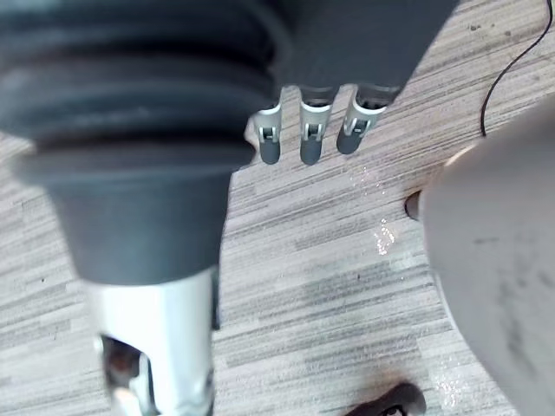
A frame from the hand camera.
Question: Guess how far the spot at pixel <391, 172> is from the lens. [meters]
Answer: approximately 0.501 m

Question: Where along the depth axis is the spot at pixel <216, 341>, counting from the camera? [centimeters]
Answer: approximately 52.4 cm

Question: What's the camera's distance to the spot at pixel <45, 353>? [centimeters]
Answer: approximately 59.7 cm

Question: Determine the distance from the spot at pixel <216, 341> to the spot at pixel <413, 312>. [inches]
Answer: approximately 14.8 in

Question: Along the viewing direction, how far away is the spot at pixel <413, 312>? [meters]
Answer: approximately 0.460 m

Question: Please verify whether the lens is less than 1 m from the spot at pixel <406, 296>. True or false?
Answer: true

